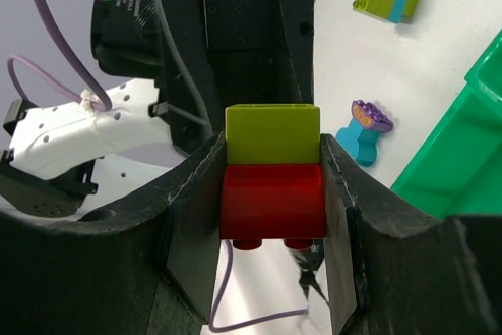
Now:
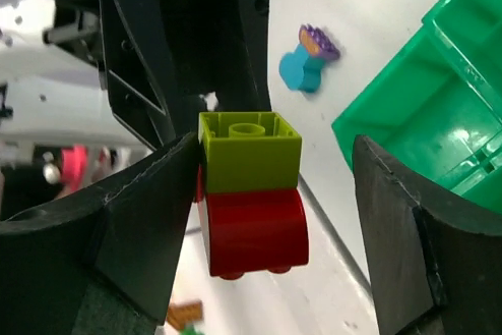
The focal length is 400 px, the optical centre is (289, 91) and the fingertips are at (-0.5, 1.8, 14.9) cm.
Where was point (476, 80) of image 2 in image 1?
out of view
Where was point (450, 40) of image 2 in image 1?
[496, 93]
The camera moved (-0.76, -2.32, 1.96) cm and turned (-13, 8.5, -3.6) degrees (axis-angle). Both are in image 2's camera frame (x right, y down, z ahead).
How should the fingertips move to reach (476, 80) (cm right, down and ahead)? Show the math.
Match in image 1: out of view, so can't triangulate
Estimated depth ≈ 28.7 cm
Right of the camera = (x - centre x) · depth / focal length = (476 - 289) · 28.7 / 400 = 13.4 cm
Down from the camera = (y - centre y) · depth / focal length = (80 - 91) · 28.7 / 400 = -0.8 cm
Offset = (right, down, depth) - fingertips = (13.4, -0.8, 28.7) - (-0.5, 1.8, 14.9) = (13.9, -2.6, 13.8) cm
Would closing now pinch that exact spot? no
